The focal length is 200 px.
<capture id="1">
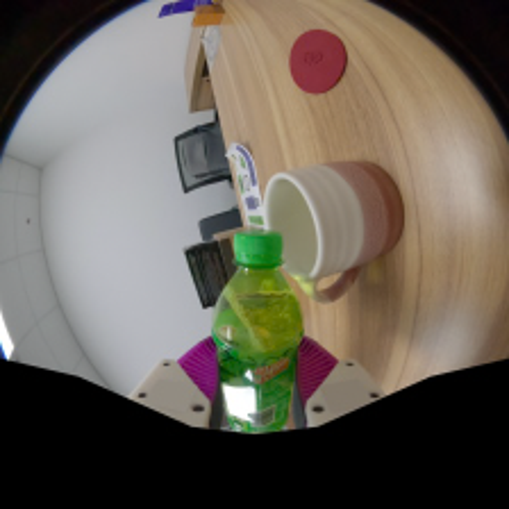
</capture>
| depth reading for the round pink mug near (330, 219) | 9.6 cm. |
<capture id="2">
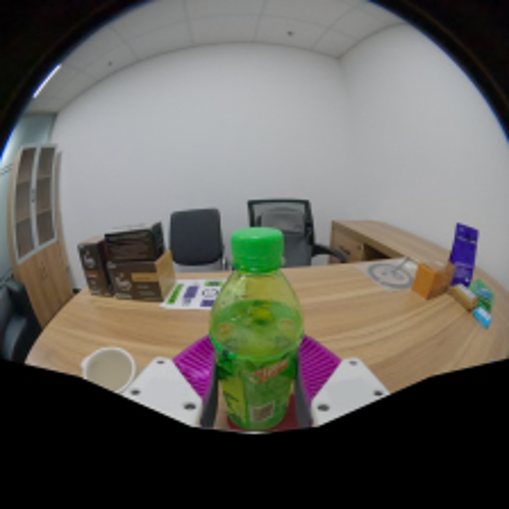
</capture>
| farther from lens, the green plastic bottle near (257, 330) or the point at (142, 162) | The point at (142, 162). |
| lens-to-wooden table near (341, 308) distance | 36.6 cm. |
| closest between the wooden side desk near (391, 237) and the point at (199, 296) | The point at (199, 296). |
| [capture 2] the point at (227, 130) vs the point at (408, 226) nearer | The point at (408, 226). |
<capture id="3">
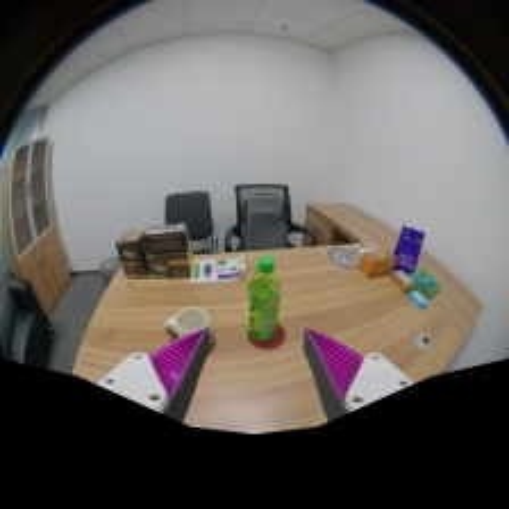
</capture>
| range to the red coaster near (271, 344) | 41.4 cm. |
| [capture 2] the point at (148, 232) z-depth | 35.8 cm. |
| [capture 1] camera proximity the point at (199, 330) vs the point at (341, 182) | The point at (341, 182). |
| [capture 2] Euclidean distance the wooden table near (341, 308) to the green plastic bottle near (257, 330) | 33.0 cm. |
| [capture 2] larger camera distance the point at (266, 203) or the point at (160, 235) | The point at (266, 203). |
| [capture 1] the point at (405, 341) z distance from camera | 12.6 cm. |
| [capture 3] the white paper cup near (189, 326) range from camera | 41.5 cm. |
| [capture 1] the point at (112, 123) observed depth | 111.4 cm. |
